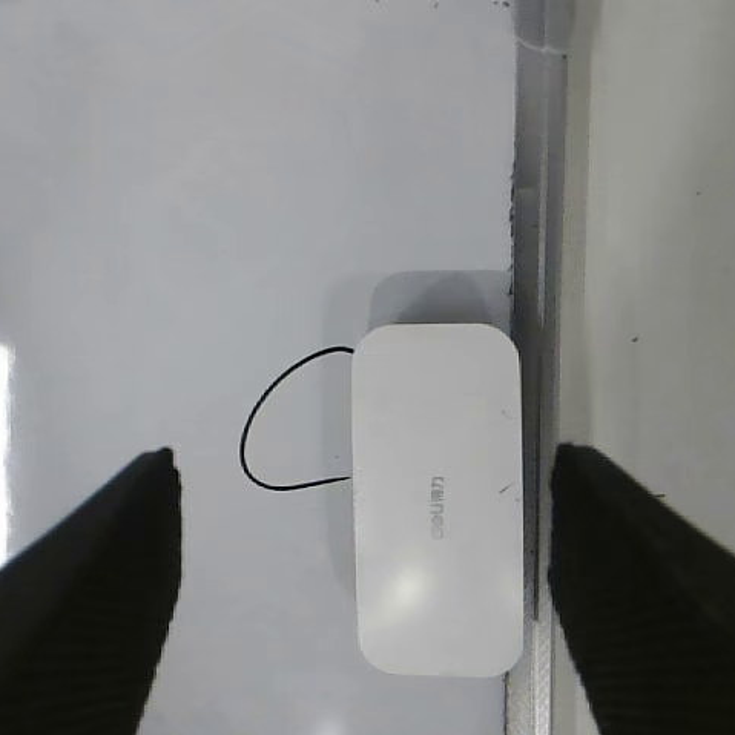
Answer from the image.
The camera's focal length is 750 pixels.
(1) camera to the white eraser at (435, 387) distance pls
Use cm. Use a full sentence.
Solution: The white eraser at (435, 387) has a depth from the camera of 27.7 centimeters.
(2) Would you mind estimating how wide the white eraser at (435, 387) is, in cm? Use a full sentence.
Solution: The true width of the white eraser at (435, 387) is 6.2 centimeters.
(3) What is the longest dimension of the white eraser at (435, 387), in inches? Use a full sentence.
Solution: The true length of the white eraser at (435, 387), not its pixel size, is 5.2 inches.
